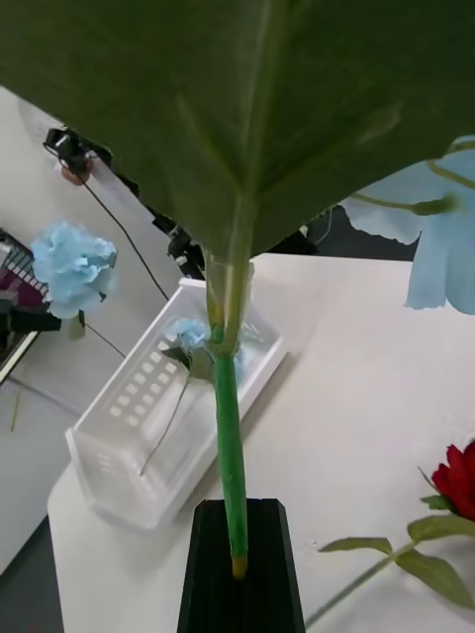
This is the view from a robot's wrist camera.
> Nearer to camera: the surface at (453,613), or the surface at (381,480)?
1: the surface at (381,480)
2: the surface at (453,613)
2
> Could you check if the surface at (316,425) is closer to the camera than 67 cm?
1: No
2: Yes
2
> So how far is the surface at (386,483) from the surface at (19,461)?
1: 207.4 cm
2: 946.0 cm
3: 442.9 cm
1
> please estimate depth for the surface at (386,483)
1: 38.4 cm
2: 165.3 cm
3: 79.6 cm
4: 18.5 cm
1
> What is the depth value of the surface at (453,310)?
1: 9.6 cm
2: 45.0 cm
3: 97.4 cm
4: 20.8 cm
2
> Judging from the image, how far is the surface at (381,480) from the surface at (453,613)?
1: 21.3 cm
2: 11.6 cm
2
> whats closer to the camera the surface at (344,507) or the surface at (19,461)
1: the surface at (344,507)
2: the surface at (19,461)
1
> How long would a straight line from the surface at (344,507) to the surface at (453,310) be?
1: 14.8 cm
2: 43.9 cm
3: 25.5 cm
3
